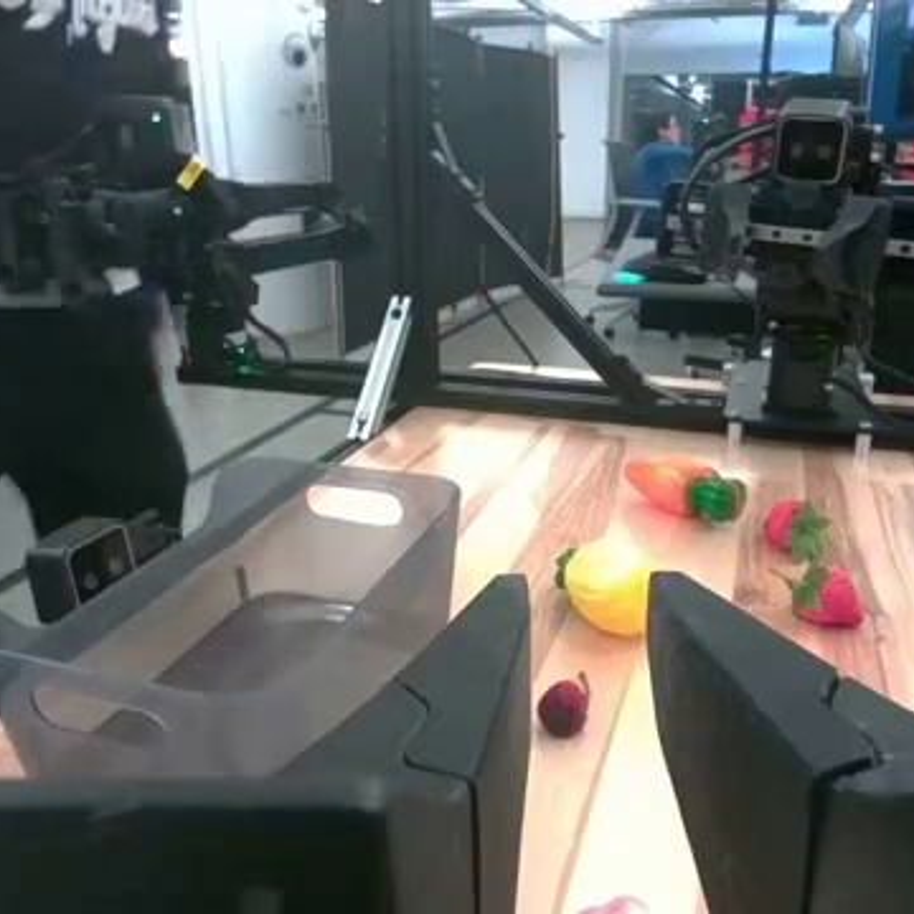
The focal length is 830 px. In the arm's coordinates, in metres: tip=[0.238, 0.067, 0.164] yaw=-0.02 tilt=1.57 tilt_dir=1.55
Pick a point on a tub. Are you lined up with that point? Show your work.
Tub: at (245, 635)
Where the gripper would land if it went straight down: below the image
Gap right in the image ≈ -0.142 m
Gap up in the image ≈ 0.282 m
Image right, in the arm's axes = (cos(yaw), sin(yaw)) = (cos(-0.02), sin(-0.02)) = (1.000, -0.020)
Image up, in the arm's axes = (-sin(yaw), cos(yaw)) = (0.020, 1.000)
Move = gap right * image right + gap up * image up = -0.142 * (1.000, -0.020) + 0.282 * (0.020, 1.000) = (-0.136, 0.285) m
Goal = tip + move = (0.238, 0.067) + (-0.136, 0.285) = (0.102, 0.352) m
Distance to move = sqrt((-0.136)^2 + 0.285^2) = 0.316 m
Lined up (within 0.02 m)? 0.316 >= 0.02, so no
